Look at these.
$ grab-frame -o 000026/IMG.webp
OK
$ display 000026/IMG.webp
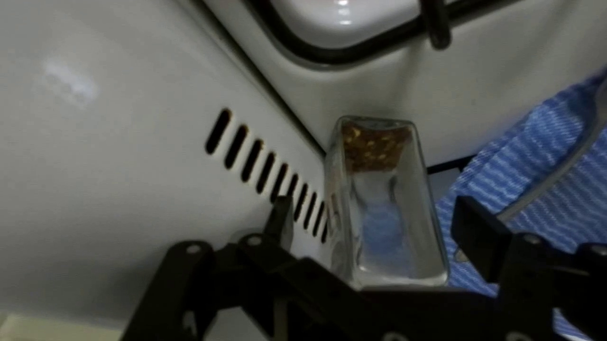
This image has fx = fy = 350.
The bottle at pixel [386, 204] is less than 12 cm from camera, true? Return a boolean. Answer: False
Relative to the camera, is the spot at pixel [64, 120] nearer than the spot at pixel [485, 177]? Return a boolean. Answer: True
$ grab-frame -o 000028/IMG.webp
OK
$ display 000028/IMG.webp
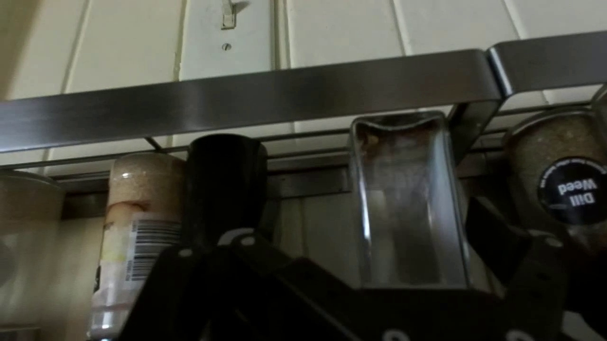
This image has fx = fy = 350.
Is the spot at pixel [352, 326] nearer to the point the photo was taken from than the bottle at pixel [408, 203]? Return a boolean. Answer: True
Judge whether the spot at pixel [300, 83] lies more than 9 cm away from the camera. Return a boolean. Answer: True
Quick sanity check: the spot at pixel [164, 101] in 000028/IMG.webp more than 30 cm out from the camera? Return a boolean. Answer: False
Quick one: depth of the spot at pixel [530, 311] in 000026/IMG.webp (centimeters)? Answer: 7.8 cm.
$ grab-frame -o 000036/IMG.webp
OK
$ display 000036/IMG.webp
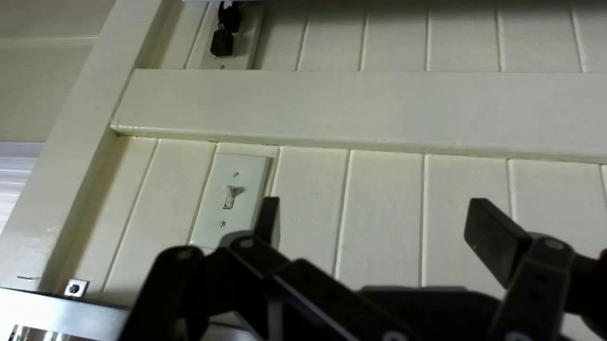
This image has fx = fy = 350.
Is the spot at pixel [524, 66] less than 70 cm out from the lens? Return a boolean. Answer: True
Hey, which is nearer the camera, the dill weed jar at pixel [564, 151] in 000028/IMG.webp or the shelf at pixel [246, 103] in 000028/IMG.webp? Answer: The shelf.
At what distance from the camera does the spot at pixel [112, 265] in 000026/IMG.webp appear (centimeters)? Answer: 9.6 cm.
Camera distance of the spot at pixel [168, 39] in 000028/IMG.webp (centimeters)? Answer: 26.9 cm.
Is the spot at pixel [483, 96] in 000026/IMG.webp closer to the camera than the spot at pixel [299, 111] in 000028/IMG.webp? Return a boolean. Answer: False
